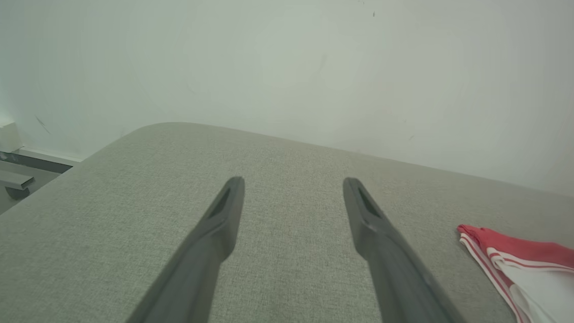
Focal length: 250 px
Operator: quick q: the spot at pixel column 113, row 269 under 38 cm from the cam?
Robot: Yes
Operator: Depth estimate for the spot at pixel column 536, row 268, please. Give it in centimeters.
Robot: ~24.8 cm
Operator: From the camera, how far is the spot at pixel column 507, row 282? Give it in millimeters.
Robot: ~231 mm
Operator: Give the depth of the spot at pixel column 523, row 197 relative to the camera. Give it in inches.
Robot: ~16.4 in
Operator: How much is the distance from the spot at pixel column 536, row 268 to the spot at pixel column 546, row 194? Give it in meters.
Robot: ~0.312 m
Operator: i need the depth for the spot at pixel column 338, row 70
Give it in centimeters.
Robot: ~59.4 cm
